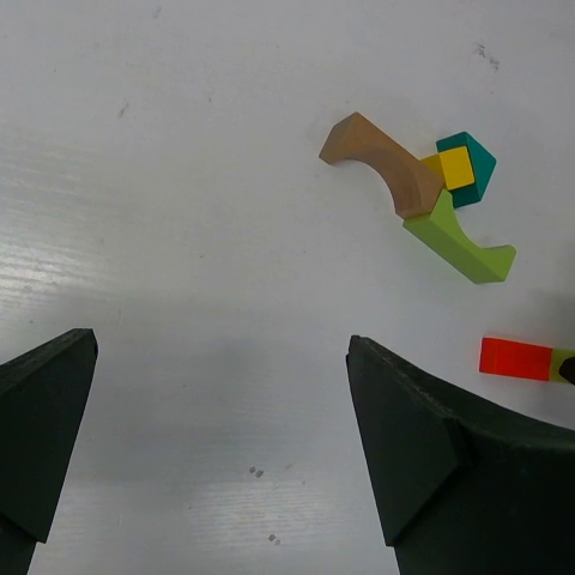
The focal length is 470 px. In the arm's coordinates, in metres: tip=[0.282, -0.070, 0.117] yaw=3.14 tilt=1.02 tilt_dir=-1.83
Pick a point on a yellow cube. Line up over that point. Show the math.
Yellow cube: at (451, 164)
Going straight down, the gripper lands at: (149, 338)
Error right in the picture ≈ 0.183 m
Error up in the picture ≈ 0.111 m
Picture right, in the arm's axes = (cos(yaw), sin(yaw)) = (cos(3.14), sin(3.14)) = (-1.000, 0.002)
Picture up, in the arm's axes = (-sin(yaw), cos(yaw)) = (-0.002, -1.000)
Move = error right × picture right + error up × picture up = 0.183 × (-1.000, 0.002) + 0.111 × (-0.002, -1.000) = (-0.183, -0.111) m
New position = tip + move = (0.282, -0.070) + (-0.183, -0.111) = (0.099, -0.181) m
Distance to move = √((-0.183)² + (-0.111)²) = 0.214 m
Lined up already (within 0.02 m)? 0.214 ≥ 0.02, so no
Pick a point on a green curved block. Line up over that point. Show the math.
Green curved block: at (437, 228)
Going straight down, the gripper lands at: (149, 338)
Error right in the picture ≈ 0.174 m
Error up in the picture ≈ 0.070 m
Picture right, in the arm's axes = (cos(yaw), sin(yaw)) = (cos(3.14), sin(3.14)) = (-1.000, 0.002)
Picture up, in the arm's axes = (-sin(yaw), cos(yaw)) = (-0.002, -1.000)
Move = error right × picture right + error up × picture up = 0.174 × (-1.000, 0.002) + 0.070 × (-0.002, -1.000) = (-0.174, -0.070) m
New position = tip + move = (0.282, -0.070) + (-0.174, -0.070) = (0.108, -0.140) m
Distance to move = √((-0.174)² + (-0.070)²) = 0.188 m
Lined up already (within 0.02 m)? 0.188 ≥ 0.02, so no
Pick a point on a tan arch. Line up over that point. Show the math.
Tan arch: at (355, 138)
Going straight down, the gripper lands at: (149, 338)
Error right in the picture ≈ 0.110 m
Error up in the picture ≈ 0.116 m
Picture right, in the arm's axes = (cos(yaw), sin(yaw)) = (cos(3.14), sin(3.14)) = (-1.000, 0.002)
Picture up, in the arm's axes = (-sin(yaw), cos(yaw)) = (-0.002, -1.000)
Move = error right × picture right + error up × picture up = 0.110 × (-1.000, 0.002) + 0.116 × (-0.002, -1.000) = (-0.110, -0.116) m
New position = tip + move = (0.282, -0.070) + (-0.110, -0.116) = (0.172, -0.186) m
Distance to move = √((-0.110)² + (-0.116)²) = 0.160 m
Lined up already (within 0.02 m)? 0.160 ≥ 0.02, so no
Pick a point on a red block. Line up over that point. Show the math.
Red block: at (502, 356)
Going straight down, the gripper lands at: (149, 338)
Error right in the picture ≈ 0.243 m
Error up in the picture ≈ -0.012 m
Picture right, in the arm's axes = (cos(yaw), sin(yaw)) = (cos(3.14), sin(3.14)) = (-1.000, 0.002)
Picture up, in the arm's axes = (-sin(yaw), cos(yaw)) = (-0.002, -1.000)
Move = error right × picture right + error up × picture up = 0.243 × (-1.000, 0.002) + (-0.012) × (-0.002, -1.000) = (-0.243, 0.012) m
New position = tip + move = (0.282, -0.070) + (-0.243, 0.012) = (0.039, -0.058) m
Distance to move = √((-0.243)² + 0.012²) = 0.243 m
Lined up already (within 0.02 m)? 0.243 ≥ 0.02, so no
